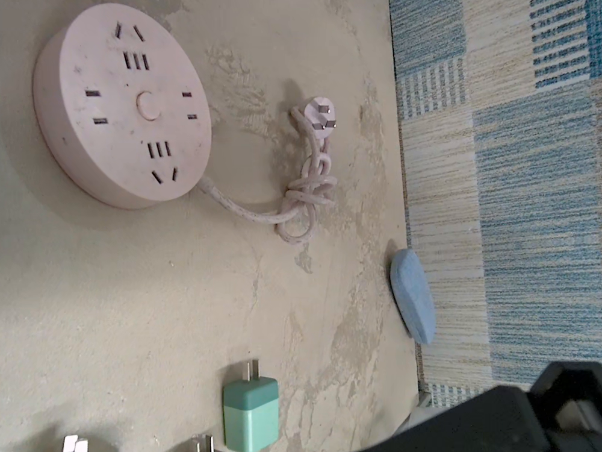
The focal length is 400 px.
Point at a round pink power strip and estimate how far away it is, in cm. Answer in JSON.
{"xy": [119, 97], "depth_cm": 21.0}
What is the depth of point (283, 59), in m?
0.361
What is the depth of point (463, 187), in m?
0.629
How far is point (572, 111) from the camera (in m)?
0.535
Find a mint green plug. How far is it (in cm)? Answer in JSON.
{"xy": [248, 396], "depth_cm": 29.6}
